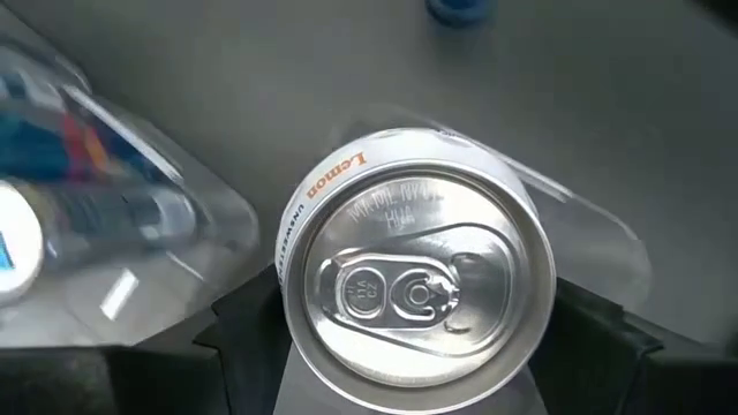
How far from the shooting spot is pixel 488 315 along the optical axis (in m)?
0.084

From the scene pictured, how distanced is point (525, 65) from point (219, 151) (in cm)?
25.1

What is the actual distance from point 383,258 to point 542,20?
0.292 metres

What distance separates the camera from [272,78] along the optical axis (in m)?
0.297

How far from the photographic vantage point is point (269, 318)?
80 millimetres

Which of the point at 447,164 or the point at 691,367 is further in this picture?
the point at 447,164

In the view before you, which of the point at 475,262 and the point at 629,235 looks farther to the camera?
the point at 629,235

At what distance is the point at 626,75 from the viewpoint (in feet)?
0.939

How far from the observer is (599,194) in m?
0.289

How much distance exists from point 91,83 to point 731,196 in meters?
0.516

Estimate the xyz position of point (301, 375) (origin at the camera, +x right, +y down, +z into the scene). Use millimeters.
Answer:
(-55, 133, 298)

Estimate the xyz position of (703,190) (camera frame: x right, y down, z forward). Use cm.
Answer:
(25.9, -1.5, 28.6)

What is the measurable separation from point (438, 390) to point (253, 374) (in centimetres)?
4.1

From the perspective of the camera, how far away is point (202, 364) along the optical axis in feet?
0.182

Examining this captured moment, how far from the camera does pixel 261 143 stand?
298mm

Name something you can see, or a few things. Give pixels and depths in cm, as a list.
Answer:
- white can (415, 302): 8.3 cm

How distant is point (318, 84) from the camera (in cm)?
29.6
